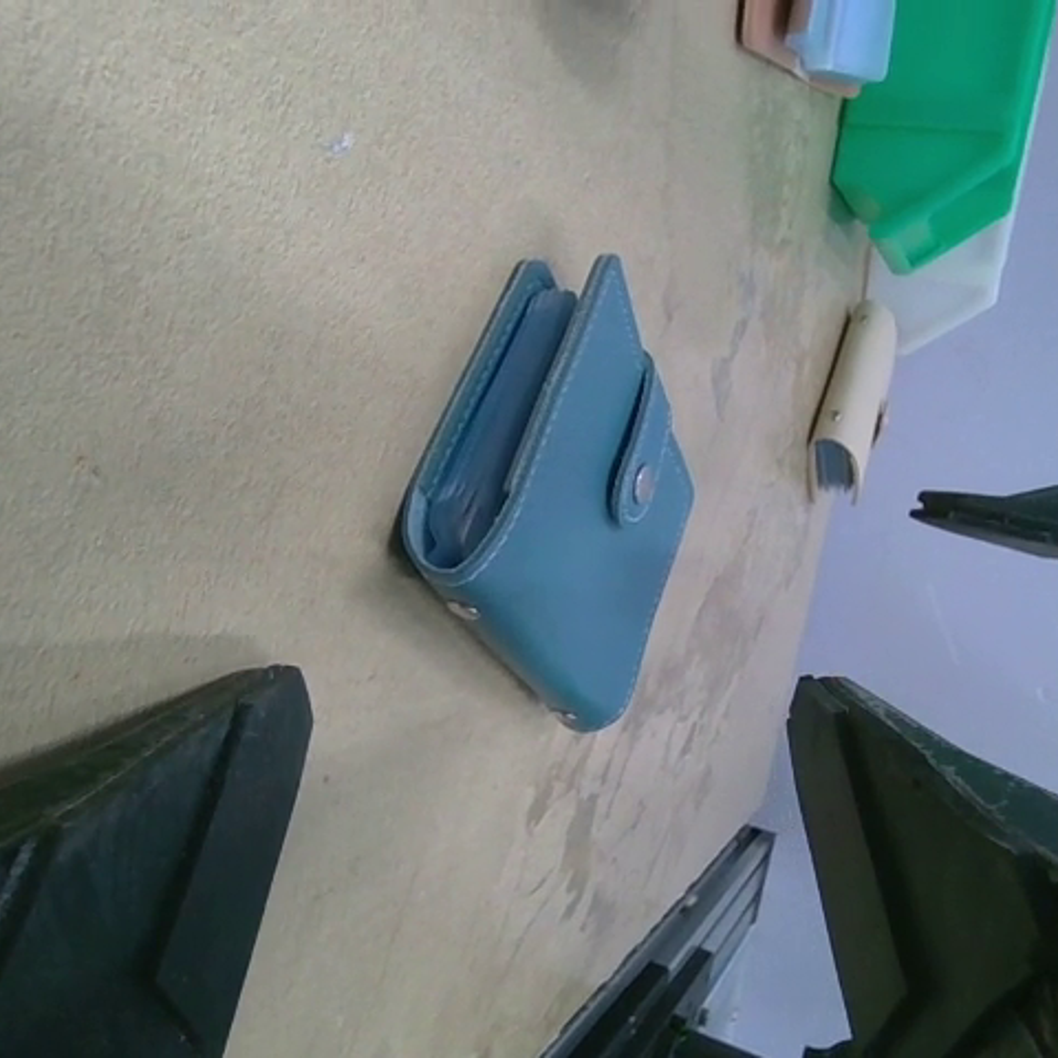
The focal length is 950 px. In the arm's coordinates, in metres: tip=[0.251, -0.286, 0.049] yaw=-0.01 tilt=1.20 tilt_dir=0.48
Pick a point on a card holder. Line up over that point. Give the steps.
Card holder: pixel (549, 497)
Going straight down, the gripper lands at: (326, 635)
Error right in the image ≈ 0.043 m
Error up in the image ≈ 0.014 m
Image right, in the arm's axes = (cos(yaw), sin(yaw)) = (cos(-0.01), sin(-0.01)) = (1.000, -0.010)
Image up, in the arm's axes = (-sin(yaw), cos(yaw)) = (0.010, 1.000)
Move = error right * image right + error up * image up = 0.043 * (1.000, -0.010) + 0.014 * (0.010, 1.000) = (0.043, 0.014) m
New position = tip + move = (0.251, -0.286) + (0.043, 0.014) = (0.294, -0.272) m
Length of the move = sqrt(0.043^2 + 0.014^2) = 0.045 m
Lined up already (within 0.02 m)? 0.045 >= 0.02, so no
